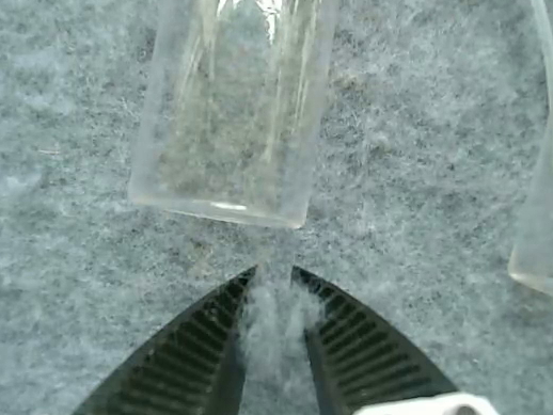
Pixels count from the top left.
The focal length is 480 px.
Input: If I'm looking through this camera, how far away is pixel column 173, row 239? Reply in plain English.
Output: The photo places pixel column 173, row 239 at a depth of 5.3 inches.
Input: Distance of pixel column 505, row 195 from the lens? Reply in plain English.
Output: The distance between the lens and pixel column 505, row 195 is 5.2 inches.
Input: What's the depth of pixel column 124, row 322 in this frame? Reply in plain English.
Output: The distance between the lens and pixel column 124, row 322 is 5.3 inches.
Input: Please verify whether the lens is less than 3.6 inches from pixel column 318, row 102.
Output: no
